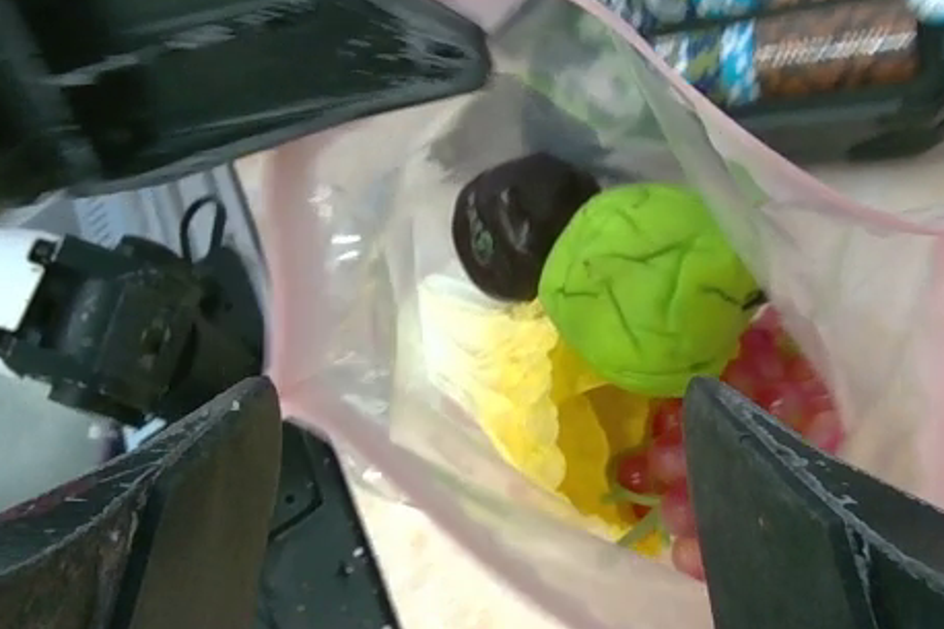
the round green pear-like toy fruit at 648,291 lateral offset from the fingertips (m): 0.045 to the right
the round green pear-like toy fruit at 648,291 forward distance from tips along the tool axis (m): 0.080
